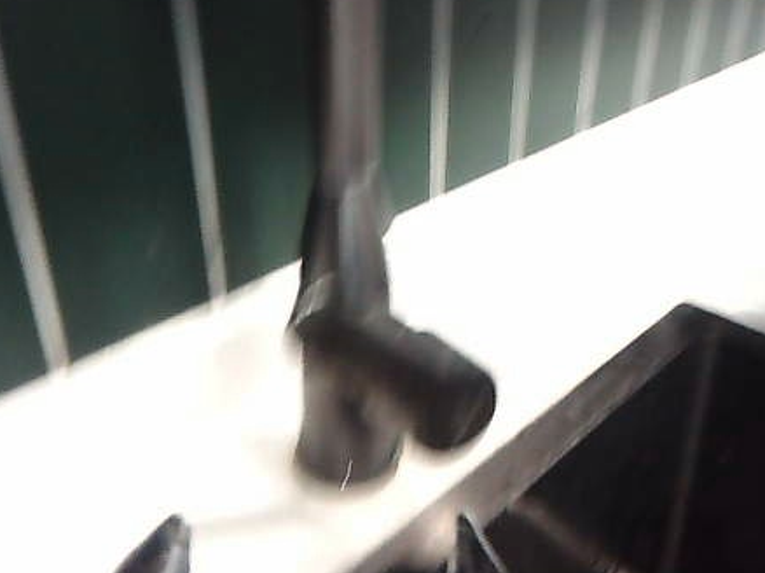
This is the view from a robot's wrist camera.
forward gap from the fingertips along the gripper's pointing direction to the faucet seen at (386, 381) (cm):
15.8
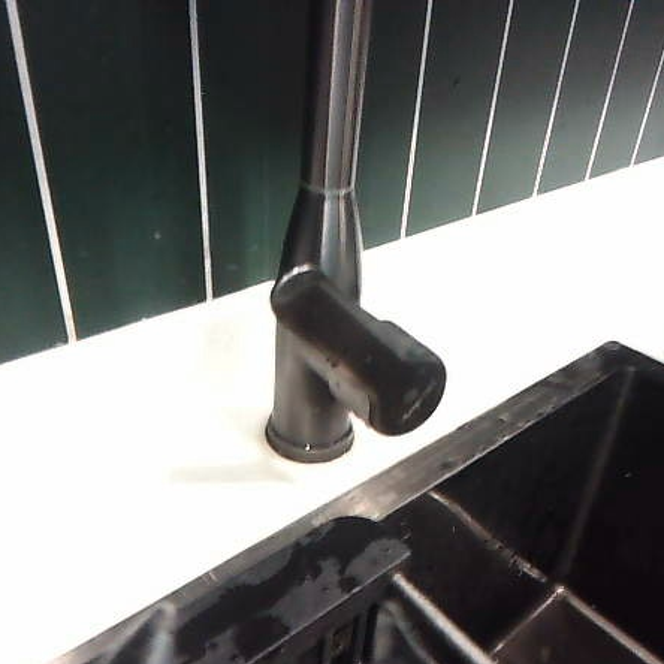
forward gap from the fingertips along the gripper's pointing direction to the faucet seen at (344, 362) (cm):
15.6
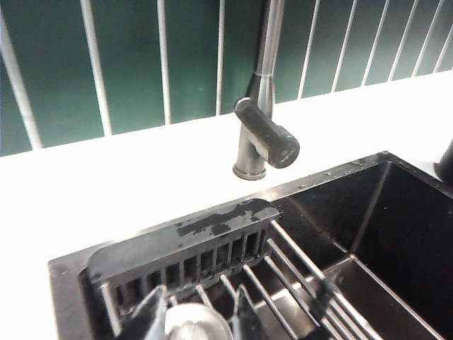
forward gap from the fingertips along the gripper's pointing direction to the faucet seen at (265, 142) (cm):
25.3
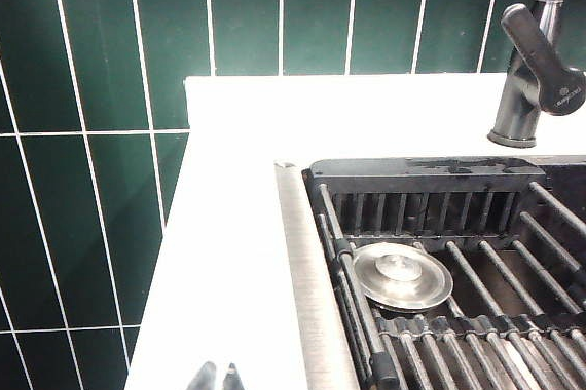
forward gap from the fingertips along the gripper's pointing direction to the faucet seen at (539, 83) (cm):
34.3
